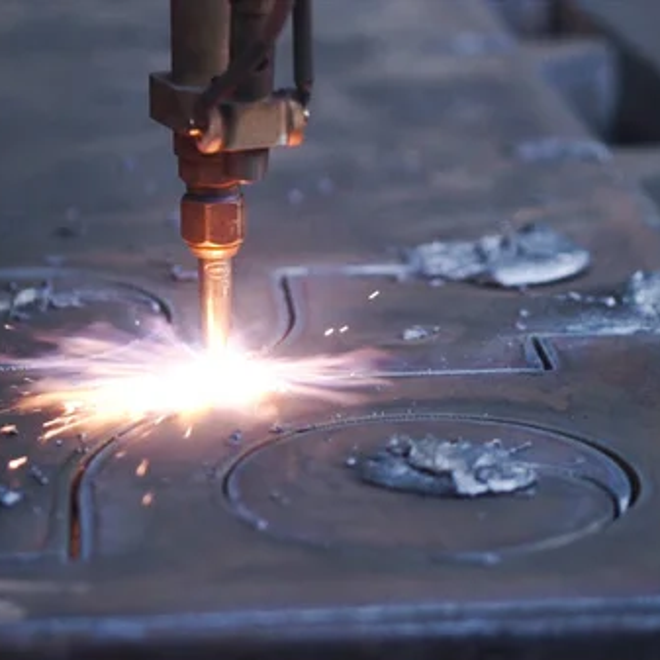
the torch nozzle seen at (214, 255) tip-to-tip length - 0.07m
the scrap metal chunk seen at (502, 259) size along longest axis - 0.10m
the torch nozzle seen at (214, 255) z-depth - 1.26m
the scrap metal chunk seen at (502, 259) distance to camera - 1.45m
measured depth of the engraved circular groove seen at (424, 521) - 1.13m
